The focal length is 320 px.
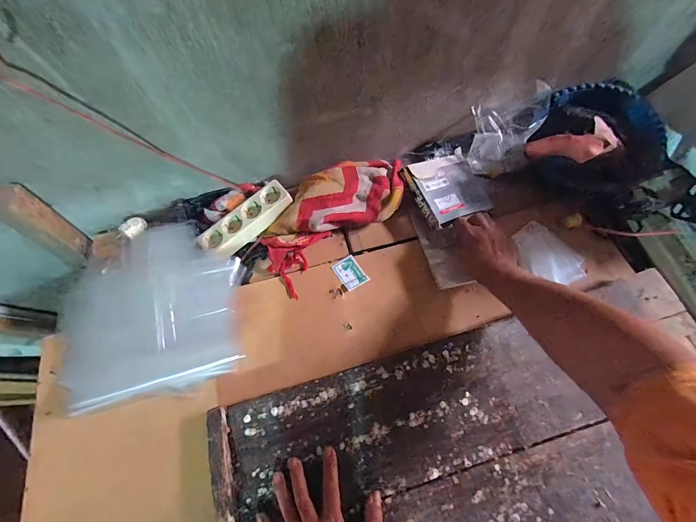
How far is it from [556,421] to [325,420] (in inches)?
12.85

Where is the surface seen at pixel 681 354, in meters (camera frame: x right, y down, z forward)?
(0.288, 0.081, 0.275)

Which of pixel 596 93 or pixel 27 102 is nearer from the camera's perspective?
pixel 27 102

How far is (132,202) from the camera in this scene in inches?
23.17

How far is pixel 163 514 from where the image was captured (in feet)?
1.412

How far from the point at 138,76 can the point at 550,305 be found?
0.588 meters

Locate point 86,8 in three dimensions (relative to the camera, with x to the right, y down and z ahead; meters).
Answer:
(-0.273, -0.264, 0.333)

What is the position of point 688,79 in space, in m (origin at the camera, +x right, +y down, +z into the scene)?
(0.633, -0.338, 0.593)

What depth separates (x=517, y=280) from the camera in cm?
44.3

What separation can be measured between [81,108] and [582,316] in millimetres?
670

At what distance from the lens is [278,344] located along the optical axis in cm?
53.0

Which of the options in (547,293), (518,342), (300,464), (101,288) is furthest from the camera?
(101,288)

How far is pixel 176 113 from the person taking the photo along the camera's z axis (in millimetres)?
463

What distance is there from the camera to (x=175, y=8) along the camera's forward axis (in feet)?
1.140

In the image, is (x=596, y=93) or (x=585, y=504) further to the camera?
(x=596, y=93)

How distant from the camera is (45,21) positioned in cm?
33.5

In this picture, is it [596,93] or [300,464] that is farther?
[596,93]

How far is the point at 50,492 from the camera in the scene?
0.444 m

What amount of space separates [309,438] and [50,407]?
1.340ft

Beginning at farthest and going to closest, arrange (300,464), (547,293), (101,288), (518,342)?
(101,288) → (518,342) → (300,464) → (547,293)

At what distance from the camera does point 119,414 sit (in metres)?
0.478

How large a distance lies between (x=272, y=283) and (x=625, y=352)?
0.498 m

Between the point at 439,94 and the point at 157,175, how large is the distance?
50.4 centimetres
